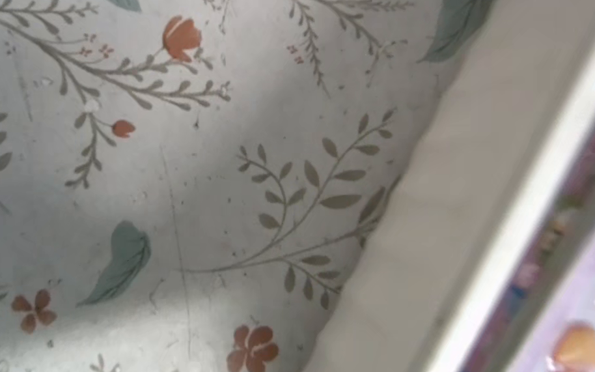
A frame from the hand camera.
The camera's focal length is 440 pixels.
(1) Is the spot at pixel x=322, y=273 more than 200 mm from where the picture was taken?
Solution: No
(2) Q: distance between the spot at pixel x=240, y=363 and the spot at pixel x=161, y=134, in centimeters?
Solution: Looks like 7.2 cm.
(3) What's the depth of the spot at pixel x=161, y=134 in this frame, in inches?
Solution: 4.9 in from the camera.
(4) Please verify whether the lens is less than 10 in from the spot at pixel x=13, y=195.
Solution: Yes
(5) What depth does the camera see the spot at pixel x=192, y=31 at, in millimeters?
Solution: Somewhere near 123 mm.
